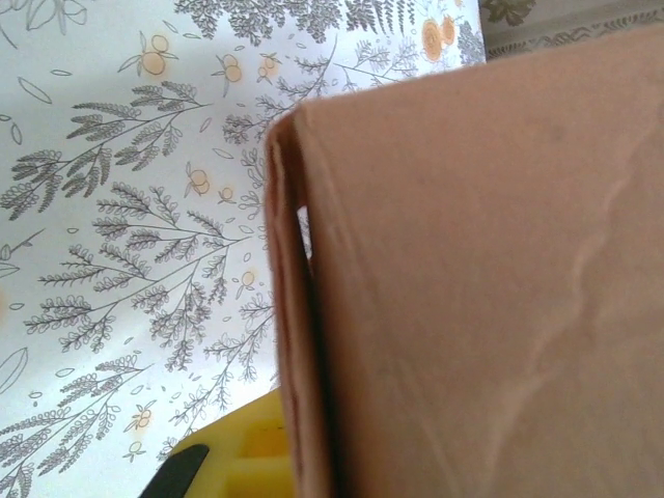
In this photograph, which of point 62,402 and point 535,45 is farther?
point 535,45

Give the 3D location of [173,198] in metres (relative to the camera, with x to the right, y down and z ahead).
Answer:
(-0.086, -0.027, 0.215)

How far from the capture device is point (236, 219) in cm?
24.6

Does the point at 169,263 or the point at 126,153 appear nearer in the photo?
the point at 126,153

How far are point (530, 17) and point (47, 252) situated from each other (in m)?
0.57

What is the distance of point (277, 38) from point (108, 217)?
155mm

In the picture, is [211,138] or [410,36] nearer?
[211,138]

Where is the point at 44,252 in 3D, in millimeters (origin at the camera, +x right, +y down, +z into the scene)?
(-126, 1, 172)

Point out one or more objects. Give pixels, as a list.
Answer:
- box (477, 280)

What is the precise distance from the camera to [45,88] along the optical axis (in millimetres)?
168

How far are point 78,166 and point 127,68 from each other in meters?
0.05

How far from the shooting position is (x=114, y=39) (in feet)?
0.61

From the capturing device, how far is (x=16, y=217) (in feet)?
0.54

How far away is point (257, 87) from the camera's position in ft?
0.82

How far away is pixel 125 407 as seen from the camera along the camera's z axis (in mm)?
204

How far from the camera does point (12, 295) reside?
0.17m

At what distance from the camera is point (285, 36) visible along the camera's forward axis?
26.3cm

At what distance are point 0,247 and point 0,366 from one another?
4.9cm
